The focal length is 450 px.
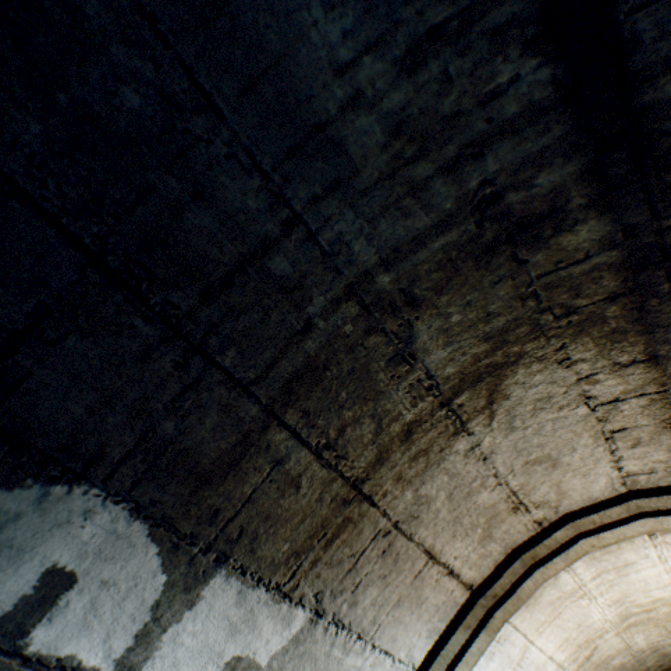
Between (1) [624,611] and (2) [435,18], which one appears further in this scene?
(1) [624,611]

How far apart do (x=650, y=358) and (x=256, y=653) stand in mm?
1234

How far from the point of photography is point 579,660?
2.16 m

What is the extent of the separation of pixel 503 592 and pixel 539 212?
1355 millimetres

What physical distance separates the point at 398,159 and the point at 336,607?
1162mm

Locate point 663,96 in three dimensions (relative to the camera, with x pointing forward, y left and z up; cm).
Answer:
(77, -50, 36)

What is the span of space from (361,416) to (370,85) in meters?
0.69

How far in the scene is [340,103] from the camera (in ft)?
2.63

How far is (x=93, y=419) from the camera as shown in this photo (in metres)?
0.79

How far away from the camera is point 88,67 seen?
69cm

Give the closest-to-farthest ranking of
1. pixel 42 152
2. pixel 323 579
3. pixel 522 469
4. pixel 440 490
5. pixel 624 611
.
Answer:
1. pixel 42 152
2. pixel 323 579
3. pixel 440 490
4. pixel 522 469
5. pixel 624 611

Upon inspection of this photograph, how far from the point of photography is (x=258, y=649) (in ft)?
3.53

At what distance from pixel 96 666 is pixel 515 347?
3.91ft

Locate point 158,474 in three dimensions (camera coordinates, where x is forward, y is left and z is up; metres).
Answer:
(0.87, 0.37, -0.29)

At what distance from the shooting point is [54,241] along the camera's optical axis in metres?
0.72

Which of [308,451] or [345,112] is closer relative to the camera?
[345,112]

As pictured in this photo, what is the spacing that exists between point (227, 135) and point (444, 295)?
557mm

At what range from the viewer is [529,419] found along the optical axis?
129 cm

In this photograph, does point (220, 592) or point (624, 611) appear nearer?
point (220, 592)

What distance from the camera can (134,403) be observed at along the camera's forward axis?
2.70 feet

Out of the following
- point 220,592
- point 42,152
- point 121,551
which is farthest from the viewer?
point 220,592

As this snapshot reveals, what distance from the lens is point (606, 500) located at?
1.54 meters

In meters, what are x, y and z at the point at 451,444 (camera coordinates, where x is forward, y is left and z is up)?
(1.26, -0.32, -0.32)
